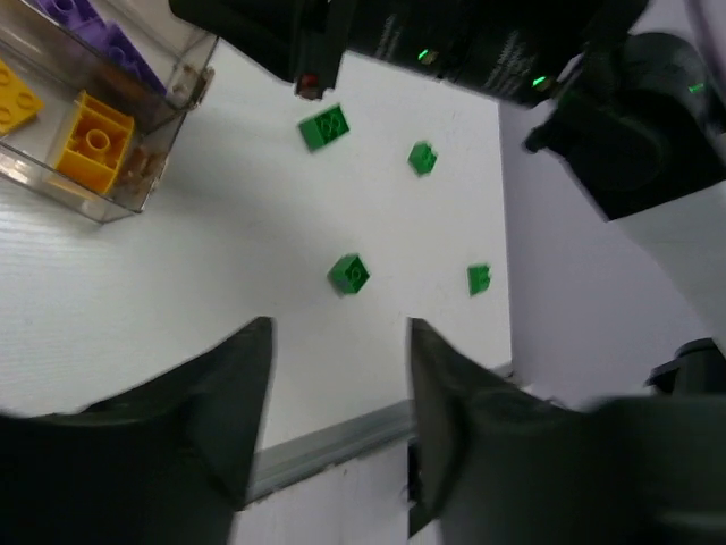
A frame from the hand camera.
L/R of the green lego at x=323, y=127 w.r.t. gripper: left
the yellow brick at x=20, y=105 lateral offset from jaws (centimeters; count right as positive): -19.7
remaining fingertip advance to the yellow brick at x=20, y=105 (centimeters): 16.5
camera-to-green lego at x=323, y=127 distance (centimeters): 46.1
camera depth of the small green brick at x=348, y=275 (centimeters): 47.7
